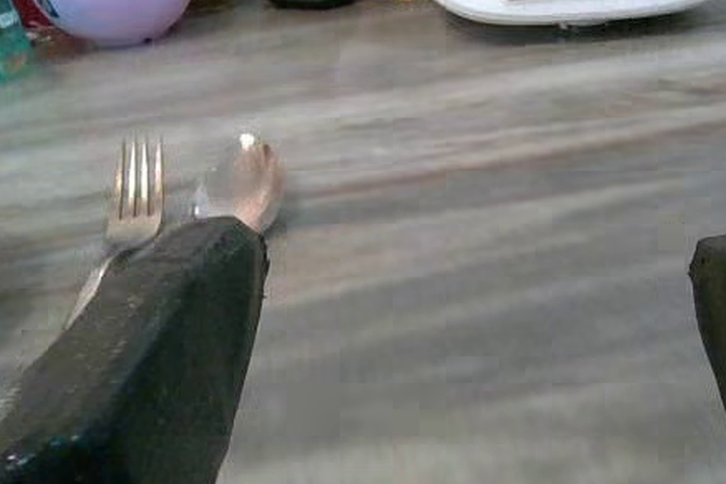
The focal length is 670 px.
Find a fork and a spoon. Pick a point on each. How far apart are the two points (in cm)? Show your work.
Fork: at (135, 209), depth ≈ 30.1 cm
Spoon: at (241, 188), depth ≈ 28.8 cm
Offset across the image ≈ 5.3 cm
Depth offset = 30.1 − 28.8 = 1.3 cm
Distance = √(offset across the image² + depth offset²) = √(5.3² + 1.3²) = 5.5 cm
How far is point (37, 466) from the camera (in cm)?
5.4
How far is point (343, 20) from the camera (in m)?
0.59
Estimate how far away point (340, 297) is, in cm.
24.0
